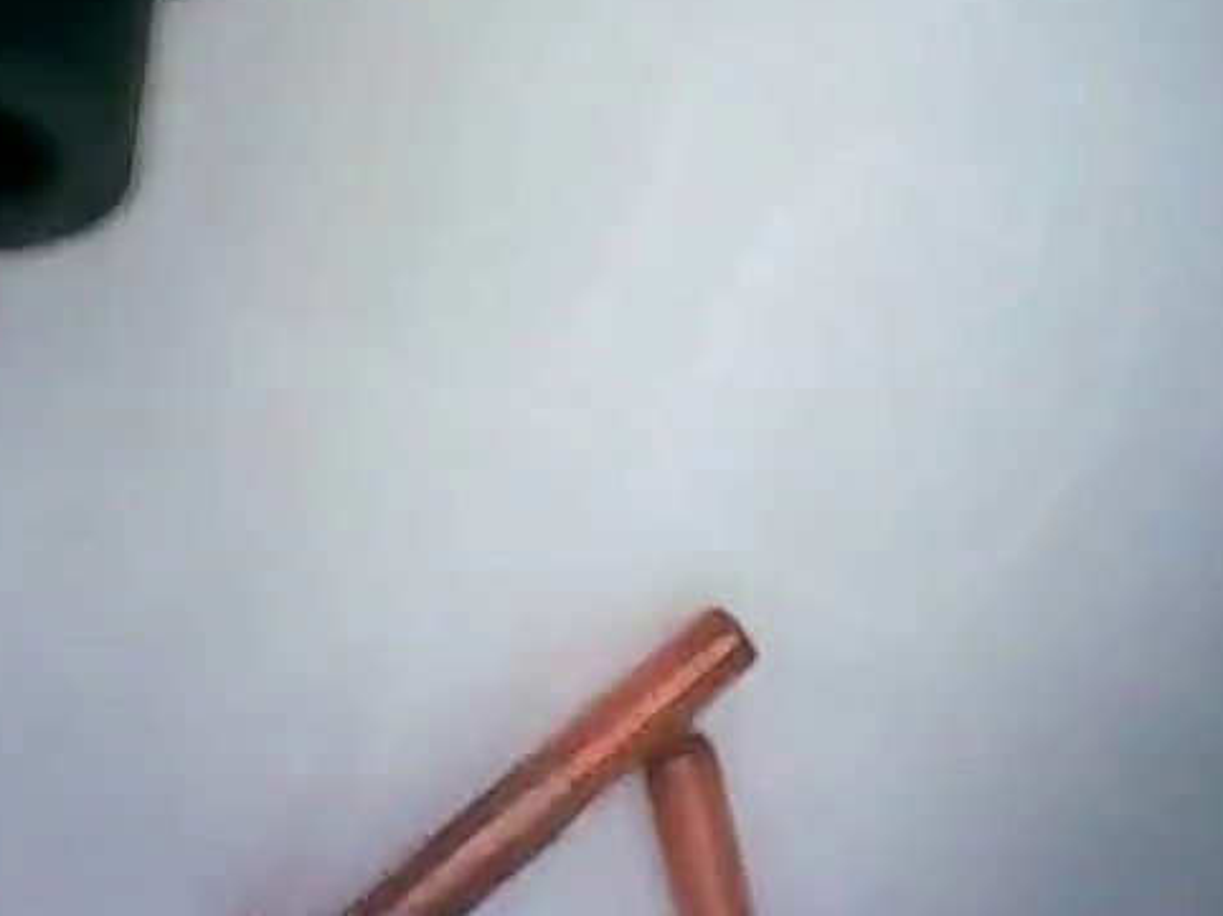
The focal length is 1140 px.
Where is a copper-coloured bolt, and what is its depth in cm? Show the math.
Position in the image: (699, 833)
Opposite edges: (661, 837), (733, 821)
Apparent size = sqrt((733 - 661)**2 + (837 - 821)**2) = 74 px
Physical size ~ 1.5 cm
Depth = focal length * physical size / apparent size = 1140 * 1.5 / 74 = 23.1 cm
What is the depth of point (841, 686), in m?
0.24
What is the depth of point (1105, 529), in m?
0.24
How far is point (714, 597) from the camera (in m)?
0.25
